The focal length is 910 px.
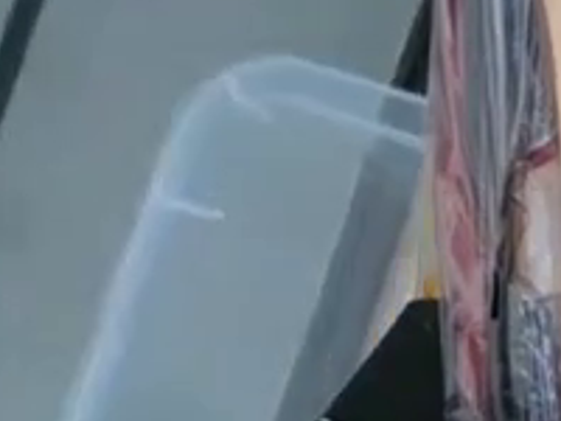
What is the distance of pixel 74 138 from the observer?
1615mm

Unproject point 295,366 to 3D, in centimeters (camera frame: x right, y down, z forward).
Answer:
(0.8, 6.7, 39.9)

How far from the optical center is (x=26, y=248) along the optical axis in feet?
5.381

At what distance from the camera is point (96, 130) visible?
159.4 cm

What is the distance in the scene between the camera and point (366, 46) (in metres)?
1.352

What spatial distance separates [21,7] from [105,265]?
519 millimetres

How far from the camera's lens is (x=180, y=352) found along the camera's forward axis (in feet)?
1.352

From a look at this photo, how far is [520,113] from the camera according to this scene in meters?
0.083

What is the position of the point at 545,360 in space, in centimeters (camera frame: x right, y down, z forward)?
(2.4, 1.4, 8.0)

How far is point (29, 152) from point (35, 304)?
26.5 centimetres

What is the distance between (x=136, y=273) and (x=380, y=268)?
0.463ft

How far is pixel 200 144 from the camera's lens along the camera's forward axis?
265 mm

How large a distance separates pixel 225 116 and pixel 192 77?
1.260 meters

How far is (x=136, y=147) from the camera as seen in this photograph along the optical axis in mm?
1546

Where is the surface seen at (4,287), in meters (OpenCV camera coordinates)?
(-0.471, 0.133, 1.655)

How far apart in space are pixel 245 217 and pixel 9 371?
1318 millimetres

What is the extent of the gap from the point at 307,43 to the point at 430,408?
1.358 meters

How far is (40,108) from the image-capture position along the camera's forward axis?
1663 millimetres
